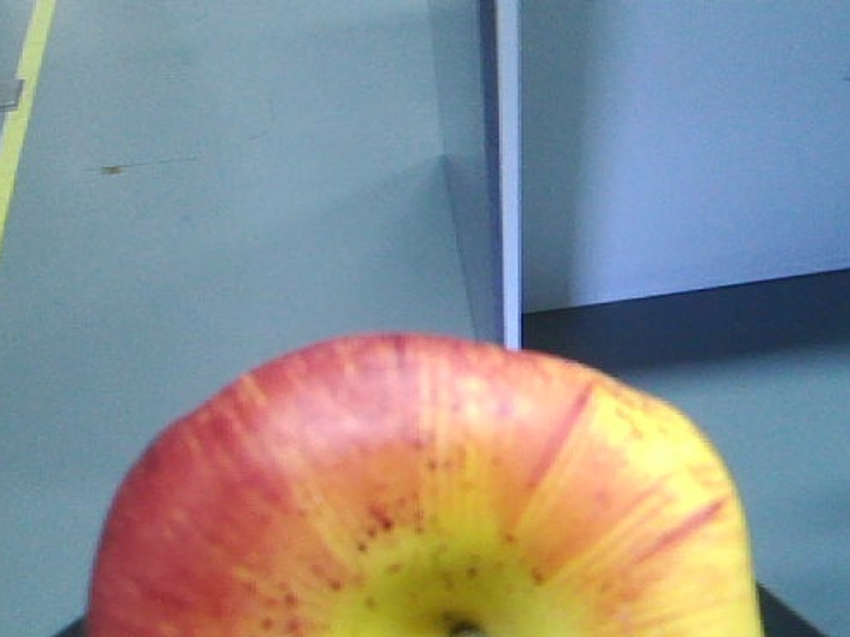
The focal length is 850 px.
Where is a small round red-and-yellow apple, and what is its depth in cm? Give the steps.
Position in the image: (424, 581)
Edges: (93, 580), (752, 580)
Span in pixels = 752 - 93 = 659 px
Physical span: about 6.9 cm
Depth = focal length * physical span / span in pixels = 850 * 6.9 / 659 = 8.9 cm
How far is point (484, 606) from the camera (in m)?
0.090
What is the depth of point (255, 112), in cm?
195.2
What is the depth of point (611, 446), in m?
0.090
